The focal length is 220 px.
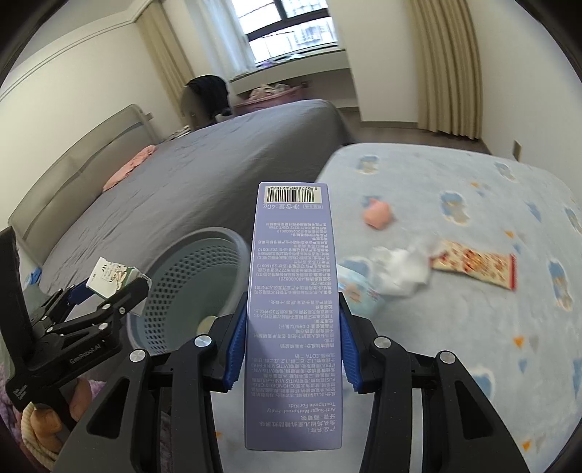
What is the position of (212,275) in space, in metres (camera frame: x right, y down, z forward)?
(-0.179, 0.062, 0.476)

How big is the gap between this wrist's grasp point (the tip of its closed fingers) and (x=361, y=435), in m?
0.151

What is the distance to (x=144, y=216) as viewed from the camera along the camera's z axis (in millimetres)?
548

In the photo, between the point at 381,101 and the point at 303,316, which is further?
the point at 381,101

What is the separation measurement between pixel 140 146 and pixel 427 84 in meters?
2.668

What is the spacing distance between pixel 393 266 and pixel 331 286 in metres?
0.155

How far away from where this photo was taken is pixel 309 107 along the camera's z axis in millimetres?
873

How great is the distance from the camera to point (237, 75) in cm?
200.4

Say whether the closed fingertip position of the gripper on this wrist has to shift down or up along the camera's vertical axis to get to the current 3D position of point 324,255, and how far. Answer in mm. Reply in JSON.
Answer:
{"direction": "up", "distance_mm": 33}

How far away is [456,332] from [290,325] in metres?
0.203

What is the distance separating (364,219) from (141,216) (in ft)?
2.031

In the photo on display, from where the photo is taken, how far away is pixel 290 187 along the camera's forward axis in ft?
0.447

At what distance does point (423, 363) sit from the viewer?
6.6 cm

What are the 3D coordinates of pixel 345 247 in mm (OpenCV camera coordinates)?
(74, -1, 305)

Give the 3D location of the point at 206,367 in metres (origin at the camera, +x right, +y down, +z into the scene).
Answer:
(-0.030, 0.041, 0.065)

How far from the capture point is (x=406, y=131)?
148.2 cm

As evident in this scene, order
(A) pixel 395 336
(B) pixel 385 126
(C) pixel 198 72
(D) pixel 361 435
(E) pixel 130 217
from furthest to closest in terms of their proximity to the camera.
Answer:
(C) pixel 198 72, (B) pixel 385 126, (E) pixel 130 217, (A) pixel 395 336, (D) pixel 361 435

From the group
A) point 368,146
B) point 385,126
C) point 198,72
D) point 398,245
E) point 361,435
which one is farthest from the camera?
point 198,72

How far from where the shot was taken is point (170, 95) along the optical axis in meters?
2.035

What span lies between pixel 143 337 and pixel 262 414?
34.9cm

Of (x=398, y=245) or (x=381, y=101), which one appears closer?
(x=398, y=245)

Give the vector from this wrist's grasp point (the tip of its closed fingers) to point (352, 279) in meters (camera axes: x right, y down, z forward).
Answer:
(0.064, -0.003, 0.106)

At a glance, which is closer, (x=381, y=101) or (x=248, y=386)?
(x=248, y=386)

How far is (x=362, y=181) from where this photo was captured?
1.323ft

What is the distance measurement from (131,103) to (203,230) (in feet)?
8.652

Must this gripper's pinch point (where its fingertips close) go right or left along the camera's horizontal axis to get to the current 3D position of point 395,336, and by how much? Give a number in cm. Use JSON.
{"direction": "right", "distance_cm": 10.7}

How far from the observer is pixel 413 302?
0.726 feet
